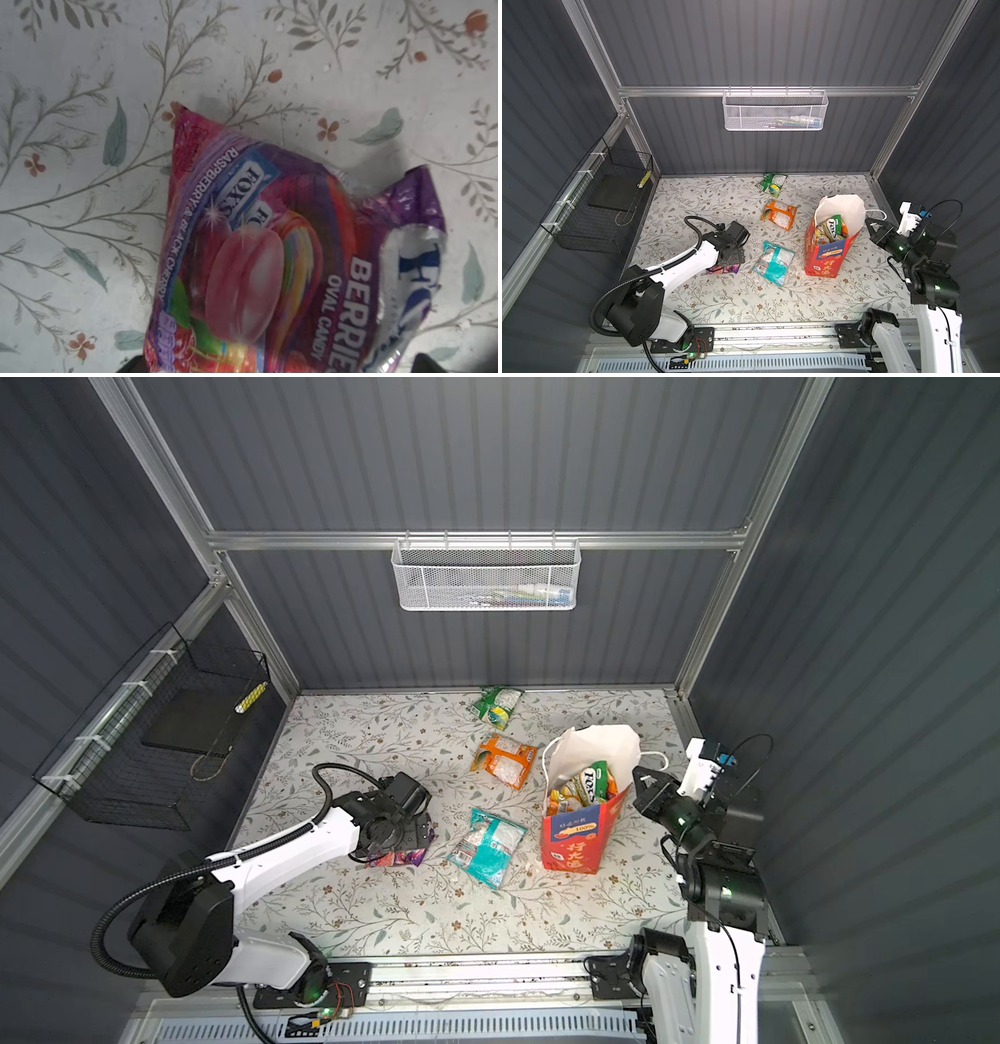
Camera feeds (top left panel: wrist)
Would the purple snack packet at (x=269, y=261) remain out ahead of the end effector after it moves 5 cm forward? (yes/no) No
Sideways adjustment for the purple snack packet at (x=269, y=261)? Reply in plain English. My estimate is 0.4 cm to the left.
For the purple snack packet at (x=269, y=261), give the up-or-down offset from the gripper's boresight in the wrist image. Reply in plain English. About 2.8 cm up.
